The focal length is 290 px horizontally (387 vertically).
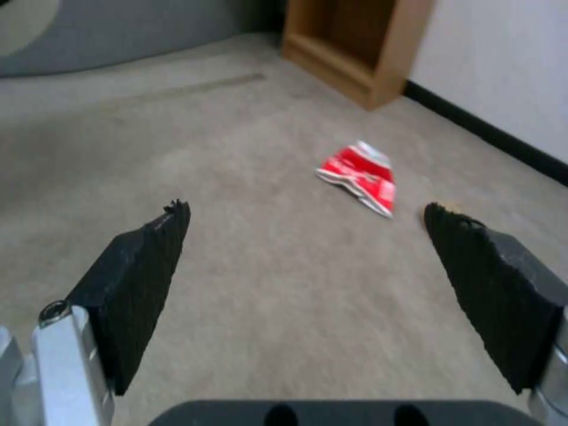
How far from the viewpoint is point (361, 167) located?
24.41 inches

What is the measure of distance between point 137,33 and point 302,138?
48.5 centimetres

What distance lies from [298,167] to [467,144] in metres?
0.686

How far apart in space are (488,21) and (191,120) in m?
0.986

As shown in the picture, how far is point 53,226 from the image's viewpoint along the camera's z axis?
0.387 m

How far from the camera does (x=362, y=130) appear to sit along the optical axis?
0.837 meters

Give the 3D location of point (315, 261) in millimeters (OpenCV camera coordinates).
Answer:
(49, 58, 461)

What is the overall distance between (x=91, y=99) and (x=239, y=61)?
481 millimetres

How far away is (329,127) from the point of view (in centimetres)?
79.6

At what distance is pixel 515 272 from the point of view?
80 mm

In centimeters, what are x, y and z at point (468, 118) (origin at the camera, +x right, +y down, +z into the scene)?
(67.2, -26.1, 104.1)

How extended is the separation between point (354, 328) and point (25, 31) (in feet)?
2.467

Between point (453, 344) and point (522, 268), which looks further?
point (453, 344)

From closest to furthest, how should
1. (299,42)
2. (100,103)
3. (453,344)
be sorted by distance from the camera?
1. (453,344)
2. (100,103)
3. (299,42)

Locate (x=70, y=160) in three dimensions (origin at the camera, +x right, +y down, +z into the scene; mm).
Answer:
(-358, -67, 475)

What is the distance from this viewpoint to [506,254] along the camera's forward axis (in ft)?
0.279

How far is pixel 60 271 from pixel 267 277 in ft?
0.855

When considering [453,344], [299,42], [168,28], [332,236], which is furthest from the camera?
[299,42]

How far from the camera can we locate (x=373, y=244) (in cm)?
52.2

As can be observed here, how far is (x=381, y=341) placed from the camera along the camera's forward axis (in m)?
0.393

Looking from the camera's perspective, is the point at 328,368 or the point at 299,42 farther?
the point at 299,42

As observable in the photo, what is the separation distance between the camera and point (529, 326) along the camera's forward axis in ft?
0.249

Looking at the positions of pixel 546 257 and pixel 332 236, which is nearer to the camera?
pixel 332 236
